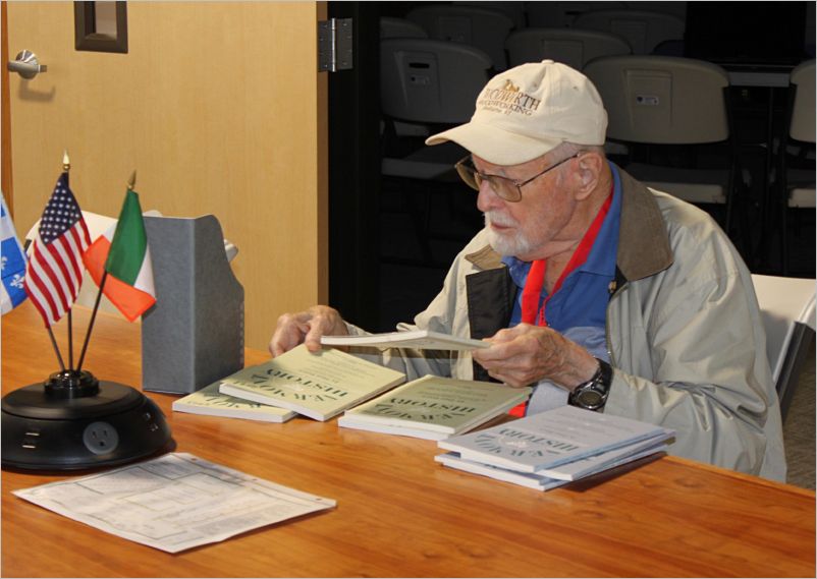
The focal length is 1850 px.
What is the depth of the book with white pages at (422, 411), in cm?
218.2
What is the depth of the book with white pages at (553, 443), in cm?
203.6
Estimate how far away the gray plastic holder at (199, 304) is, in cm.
227.1
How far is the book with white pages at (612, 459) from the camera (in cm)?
199.1
